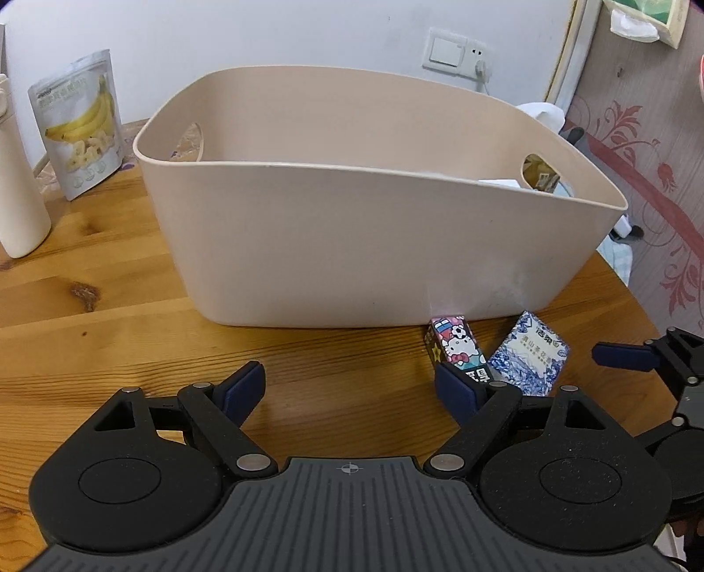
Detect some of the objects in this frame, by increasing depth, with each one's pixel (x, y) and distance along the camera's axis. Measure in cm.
beige plastic bin: [286, 196], 11.5 cm
blue white small box: [532, 357], 18.5 cm
hello kitty small box: [451, 339], 18.7 cm
white wall socket: [451, 53], 50.7 cm

